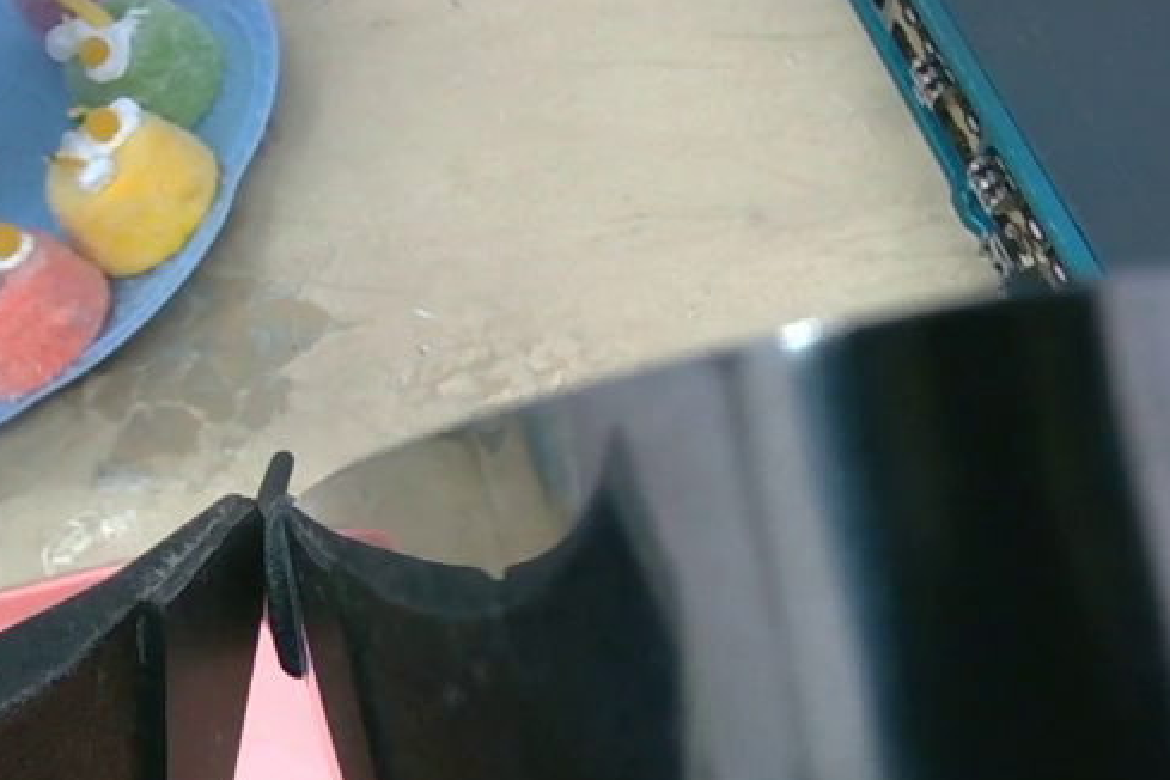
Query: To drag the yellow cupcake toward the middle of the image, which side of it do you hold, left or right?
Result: right
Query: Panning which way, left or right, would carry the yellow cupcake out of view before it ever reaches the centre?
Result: right
